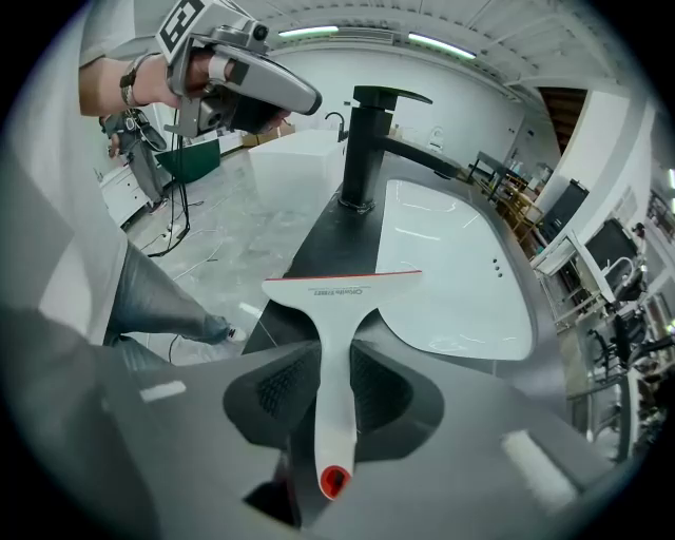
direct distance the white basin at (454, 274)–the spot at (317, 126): 167.4 in
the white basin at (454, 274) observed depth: 8.9 in
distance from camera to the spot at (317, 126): 117.4 in
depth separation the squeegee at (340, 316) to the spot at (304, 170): 41.2 in
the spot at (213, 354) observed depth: 26.3 in
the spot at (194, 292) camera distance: 35.2 in
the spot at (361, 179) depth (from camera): 8.7 in
